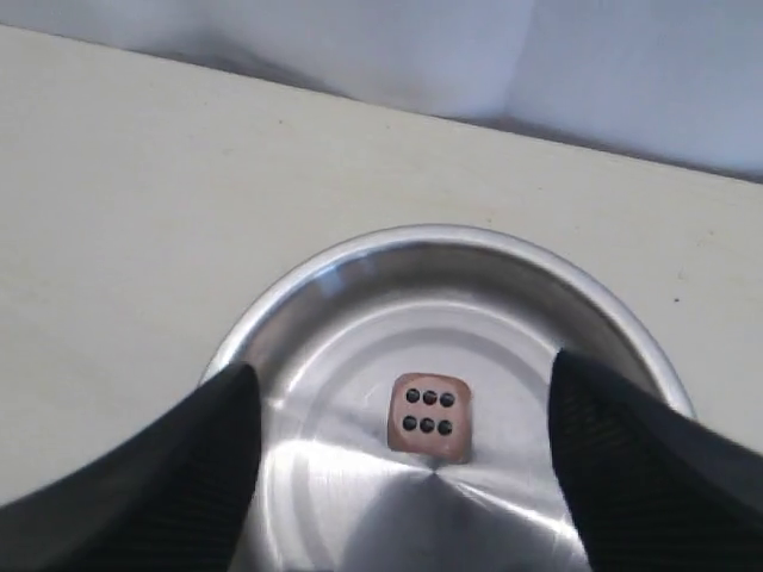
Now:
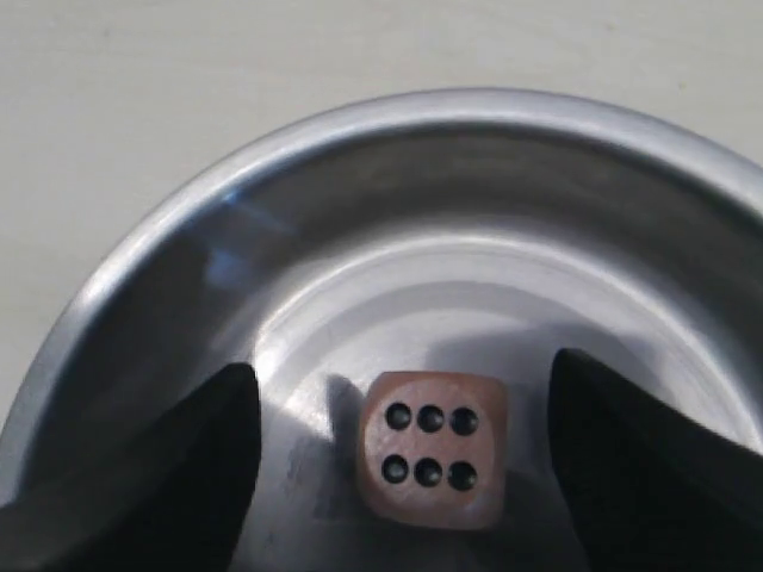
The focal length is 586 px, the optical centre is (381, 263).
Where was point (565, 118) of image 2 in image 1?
[509, 248]
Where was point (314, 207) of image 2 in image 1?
[368, 278]
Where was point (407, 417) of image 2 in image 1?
[417, 396]
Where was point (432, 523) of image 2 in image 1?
[427, 451]
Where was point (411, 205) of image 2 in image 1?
[422, 282]
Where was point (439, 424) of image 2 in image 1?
[434, 400]
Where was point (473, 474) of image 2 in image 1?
[451, 427]
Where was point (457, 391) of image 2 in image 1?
[444, 384]
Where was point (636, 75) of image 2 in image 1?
[554, 218]
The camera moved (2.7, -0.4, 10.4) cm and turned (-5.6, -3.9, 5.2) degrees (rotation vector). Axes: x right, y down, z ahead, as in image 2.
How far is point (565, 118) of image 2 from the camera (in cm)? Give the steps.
In image 1: (509, 248)
Lens distortion: small
Corrected for the turn = (509, 248) rotated by (5.6, 3.9, -5.2) degrees = (548, 176)
Parallax in y = 176 - 118 = 58 px
Pixels from centre = 176 - 263 = -87 px
Depth = (focal length · move down - pixels from centre · move ahead) / parallax = (586 · (-0.4) - (-87) · 10.4) / 58 = (-234.4 - (-904.8)) / 58 = 670.4 / 58 = 11.6 cm
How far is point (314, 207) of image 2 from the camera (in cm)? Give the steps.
In image 1: (368, 278)
Lens distortion: small
Corrected for the turn = (368, 278) rotated by (5.6, 3.9, -5.2) degrees = (407, 220)
Parallax in x = 407 - 314 = 93 px
Pixels from centre = 407 - 381 = 26 px
Depth = (focal length · move right - pixels from centre · move ahead) / parallax = (586 · 2.7 - 26 · 10.4) / 93 = (1582.2 - 270.4) / 93 = 1311.8 / 93 = 14.1 cm
